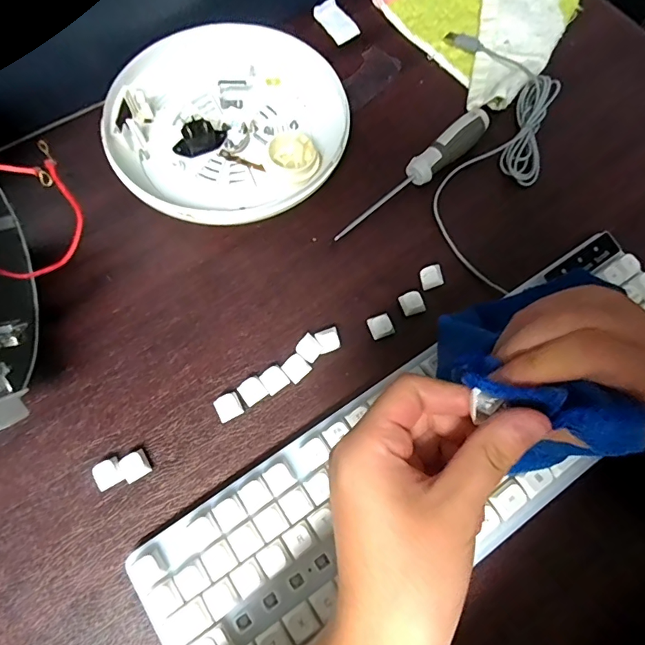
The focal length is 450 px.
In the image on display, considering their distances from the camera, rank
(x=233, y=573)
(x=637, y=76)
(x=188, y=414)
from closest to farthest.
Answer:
(x=233, y=573)
(x=188, y=414)
(x=637, y=76)

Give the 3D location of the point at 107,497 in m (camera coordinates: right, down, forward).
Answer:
(-0.147, 0.120, 0.311)

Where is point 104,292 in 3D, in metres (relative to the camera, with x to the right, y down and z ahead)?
(-0.175, -0.024, 0.364)

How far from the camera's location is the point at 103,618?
288 mm

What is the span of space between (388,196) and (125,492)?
1.031 feet

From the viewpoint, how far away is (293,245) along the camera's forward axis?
15.09 inches

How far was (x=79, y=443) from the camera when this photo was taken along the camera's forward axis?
0.33 m

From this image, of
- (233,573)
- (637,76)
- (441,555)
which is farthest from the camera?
(637,76)

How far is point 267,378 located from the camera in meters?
0.34

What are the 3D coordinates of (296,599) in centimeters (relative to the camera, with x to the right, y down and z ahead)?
(-1.6, 17.0, 27.7)

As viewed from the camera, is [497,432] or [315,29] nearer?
[497,432]

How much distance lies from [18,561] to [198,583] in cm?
12.5

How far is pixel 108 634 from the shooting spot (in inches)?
11.21

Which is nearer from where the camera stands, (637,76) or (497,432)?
(497,432)

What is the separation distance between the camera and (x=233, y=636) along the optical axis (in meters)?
0.27

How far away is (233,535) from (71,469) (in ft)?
0.42

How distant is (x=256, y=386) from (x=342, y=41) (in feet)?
1.21

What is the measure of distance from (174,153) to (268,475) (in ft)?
0.93

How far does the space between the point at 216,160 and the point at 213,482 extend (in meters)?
0.27

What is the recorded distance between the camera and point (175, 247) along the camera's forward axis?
0.38m

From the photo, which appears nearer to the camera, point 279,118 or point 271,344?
point 271,344

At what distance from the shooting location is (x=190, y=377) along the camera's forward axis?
34.1cm

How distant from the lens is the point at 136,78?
1.327 ft
